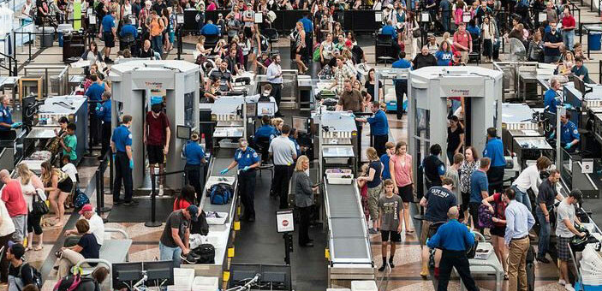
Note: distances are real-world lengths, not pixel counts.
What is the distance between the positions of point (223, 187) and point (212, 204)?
0.35m

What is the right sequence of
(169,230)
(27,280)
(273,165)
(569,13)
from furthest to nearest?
1. (569,13)
2. (273,165)
3. (169,230)
4. (27,280)

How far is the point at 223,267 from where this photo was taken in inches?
689

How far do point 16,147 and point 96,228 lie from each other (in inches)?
268

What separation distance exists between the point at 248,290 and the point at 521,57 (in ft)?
60.4

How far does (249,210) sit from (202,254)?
3.95 metres

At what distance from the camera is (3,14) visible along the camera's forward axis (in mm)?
37157

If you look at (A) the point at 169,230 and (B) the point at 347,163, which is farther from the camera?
(B) the point at 347,163

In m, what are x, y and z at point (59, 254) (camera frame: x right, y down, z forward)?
(-2.93, 1.33, 18.34)

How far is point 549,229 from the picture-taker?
18.9 meters

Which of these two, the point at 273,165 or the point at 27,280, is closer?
the point at 27,280

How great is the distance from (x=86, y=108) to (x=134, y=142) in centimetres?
259

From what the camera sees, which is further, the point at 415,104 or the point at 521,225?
the point at 415,104

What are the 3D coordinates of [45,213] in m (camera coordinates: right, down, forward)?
(-3.32, 0.89, 19.61)

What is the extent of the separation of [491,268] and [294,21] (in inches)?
914

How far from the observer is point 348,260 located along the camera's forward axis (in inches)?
679

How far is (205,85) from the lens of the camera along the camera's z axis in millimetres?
26516

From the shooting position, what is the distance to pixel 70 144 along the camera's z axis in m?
22.6

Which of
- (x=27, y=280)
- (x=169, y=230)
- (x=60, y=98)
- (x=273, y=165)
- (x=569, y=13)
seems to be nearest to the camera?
(x=27, y=280)

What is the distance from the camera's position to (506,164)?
859 inches

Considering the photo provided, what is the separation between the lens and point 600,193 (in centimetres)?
2241

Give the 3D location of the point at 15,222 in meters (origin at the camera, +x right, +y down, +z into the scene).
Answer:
(-3.52, 0.96, 18.63)

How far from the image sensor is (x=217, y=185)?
67.5 ft
